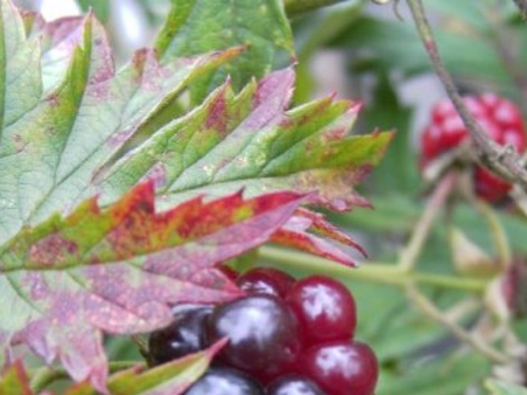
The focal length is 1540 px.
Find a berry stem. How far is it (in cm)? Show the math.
Location: (369, 271)
Edge pixels: (260, 254), (483, 287)
Apparent size = √((483 - 260)² + (287 - 254)²) = 225 px
Actual size ≈ 2.9 cm
Depth = focal length · actual size / apparent size = 1540 · 2.9 / 225 = 19.8 cm
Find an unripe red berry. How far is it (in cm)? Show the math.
Location: (490, 122)
Edge pixels: (430, 122), (523, 149)
Apparent size = √((523 - 430)² + (149 - 122)²) = 97 px
Actual size ≈ 1.3 cm
Depth = focal length · actual size / apparent size = 1540 · 1.3 / 97 = 20.6 cm
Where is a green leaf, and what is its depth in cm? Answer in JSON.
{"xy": [103, 279], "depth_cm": 12.8}
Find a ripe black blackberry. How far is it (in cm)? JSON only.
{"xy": [269, 394], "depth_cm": 12.9}
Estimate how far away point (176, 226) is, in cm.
12.6
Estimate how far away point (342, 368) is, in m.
0.130
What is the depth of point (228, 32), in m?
0.154
